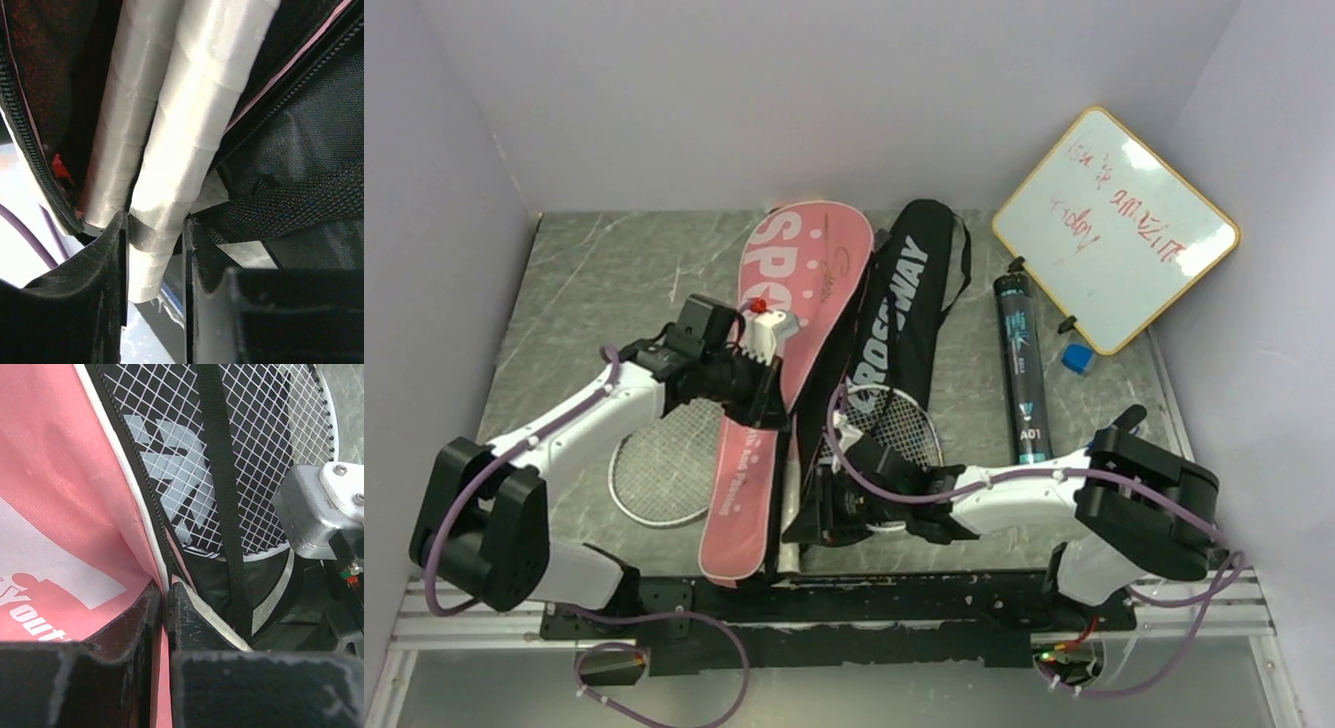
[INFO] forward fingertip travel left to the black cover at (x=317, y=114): 7 mm
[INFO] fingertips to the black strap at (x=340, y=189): 76 mm
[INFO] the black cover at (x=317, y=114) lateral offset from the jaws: right 54 mm
